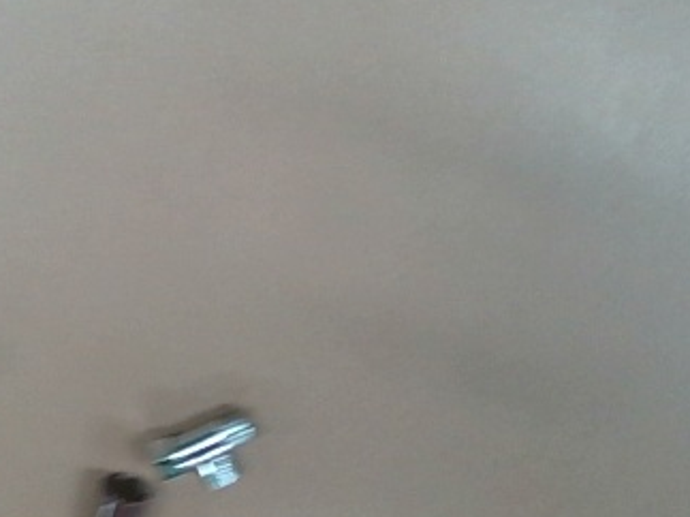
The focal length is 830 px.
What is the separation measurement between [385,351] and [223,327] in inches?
3.68

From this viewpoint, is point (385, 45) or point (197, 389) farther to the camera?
point (197, 389)

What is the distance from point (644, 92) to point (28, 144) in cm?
31.6

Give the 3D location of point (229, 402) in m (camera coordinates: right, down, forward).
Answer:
(-0.067, 0.084, 0.473)

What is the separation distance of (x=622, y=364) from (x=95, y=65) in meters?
0.337

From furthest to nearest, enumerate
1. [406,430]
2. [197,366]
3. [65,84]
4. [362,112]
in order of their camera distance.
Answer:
[406,430], [197,366], [362,112], [65,84]

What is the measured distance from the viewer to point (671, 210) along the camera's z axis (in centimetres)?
47.6

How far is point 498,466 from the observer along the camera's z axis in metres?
0.512

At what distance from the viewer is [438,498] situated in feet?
1.683

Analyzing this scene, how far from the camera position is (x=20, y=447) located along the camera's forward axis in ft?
1.520

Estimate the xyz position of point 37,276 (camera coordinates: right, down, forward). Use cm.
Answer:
(-16.8, 1.0, 43.4)

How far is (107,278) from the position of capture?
1.445ft

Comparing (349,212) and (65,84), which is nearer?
(65,84)

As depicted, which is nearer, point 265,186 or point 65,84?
point 65,84

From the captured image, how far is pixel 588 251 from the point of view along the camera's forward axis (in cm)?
47.6

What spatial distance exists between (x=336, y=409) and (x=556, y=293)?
0.139 metres

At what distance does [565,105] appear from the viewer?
1.474ft

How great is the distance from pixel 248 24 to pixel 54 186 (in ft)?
0.426

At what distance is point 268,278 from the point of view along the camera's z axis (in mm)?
454

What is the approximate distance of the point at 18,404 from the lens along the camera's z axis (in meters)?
0.455

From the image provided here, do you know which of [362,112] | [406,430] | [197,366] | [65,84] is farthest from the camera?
[406,430]

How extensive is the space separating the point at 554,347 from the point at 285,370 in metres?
0.154

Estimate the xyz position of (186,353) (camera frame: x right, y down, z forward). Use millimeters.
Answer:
(-90, 54, 460)
